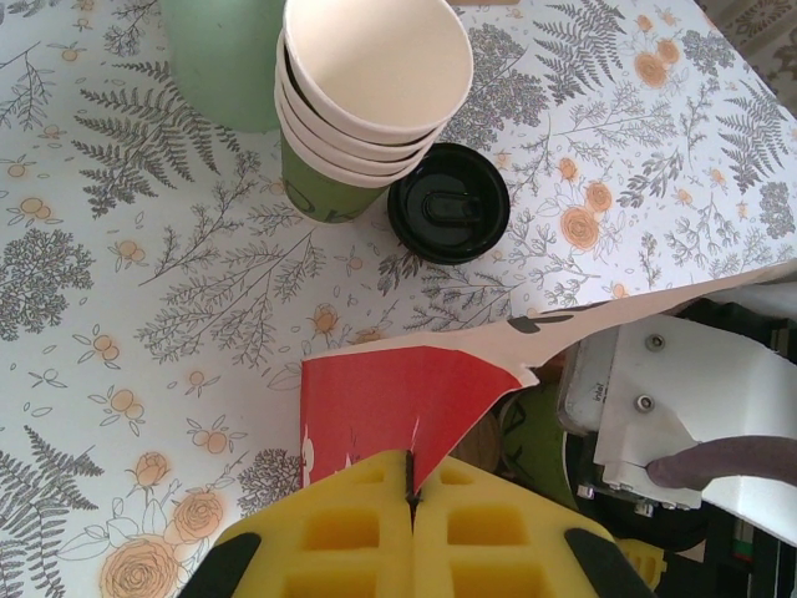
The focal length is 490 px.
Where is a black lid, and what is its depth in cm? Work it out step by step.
Position in the image: (450, 206)
Endpoints: (408, 248), (493, 166)
Span in pixels = √((493 − 408)² + (248 − 166)²) = 118 px
Actual span ≈ 9.1 cm
Depth = focal length × actual span / span in pixels = 490 × 9.1 / 118 = 37.8 cm
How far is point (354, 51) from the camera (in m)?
0.213
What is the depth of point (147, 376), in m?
0.298
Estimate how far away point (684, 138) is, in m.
0.496
